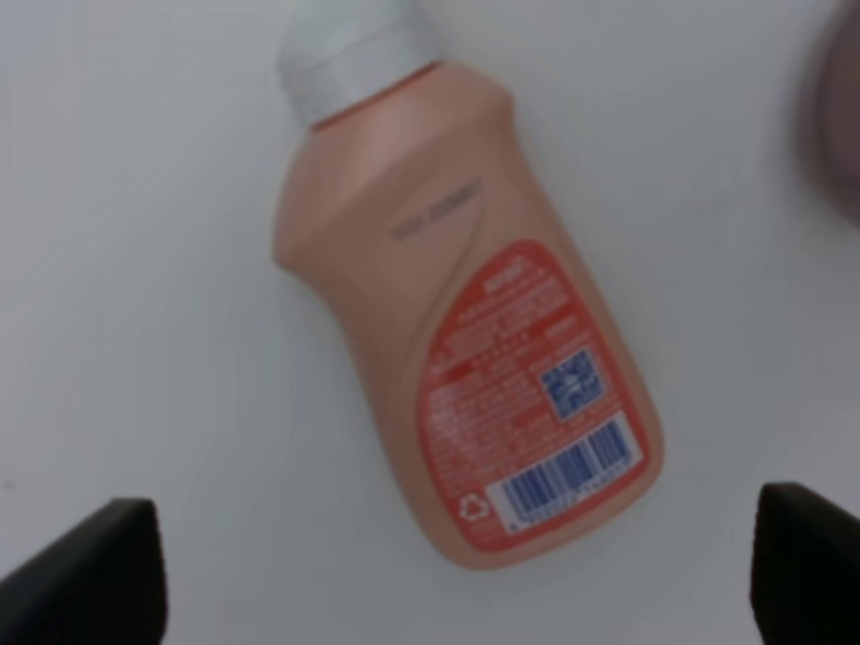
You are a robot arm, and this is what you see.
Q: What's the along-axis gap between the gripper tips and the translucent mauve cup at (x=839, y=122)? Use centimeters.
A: 8.2 cm more.
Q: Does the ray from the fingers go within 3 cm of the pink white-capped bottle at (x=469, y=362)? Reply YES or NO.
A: YES
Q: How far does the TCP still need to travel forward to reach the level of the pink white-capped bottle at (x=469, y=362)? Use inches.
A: Roughly 1.4 in ahead of the tips.
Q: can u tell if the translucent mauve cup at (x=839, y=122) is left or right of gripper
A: Hmm, right.
